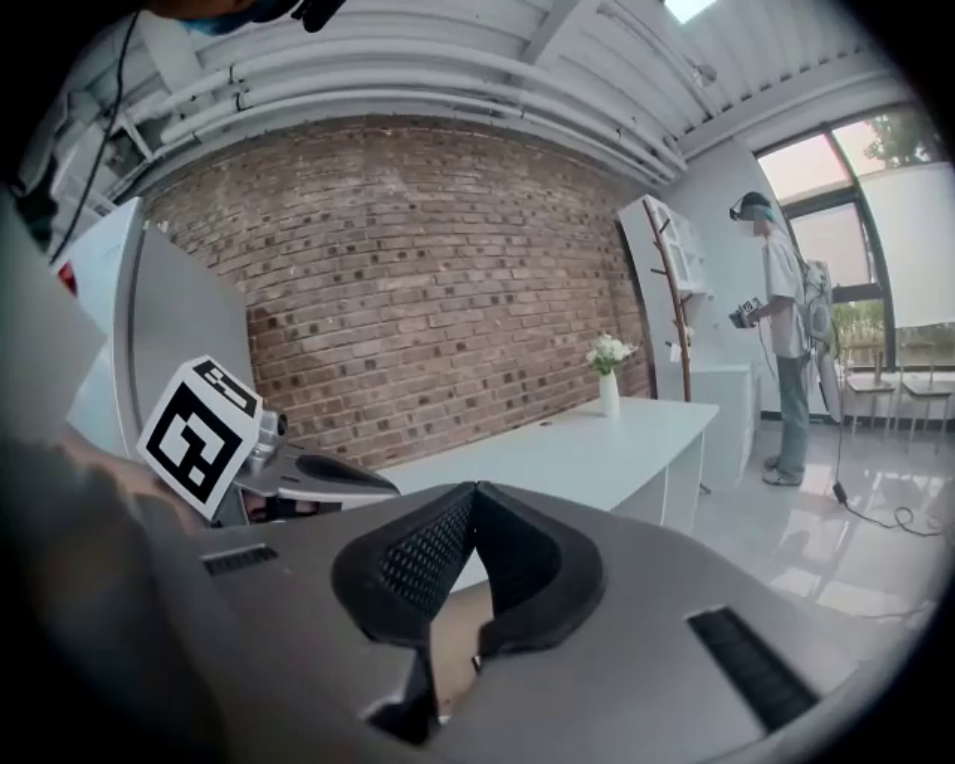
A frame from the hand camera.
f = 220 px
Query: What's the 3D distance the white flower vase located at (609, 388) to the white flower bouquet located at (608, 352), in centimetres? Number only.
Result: 15.3
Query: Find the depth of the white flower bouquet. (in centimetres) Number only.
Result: 74.9
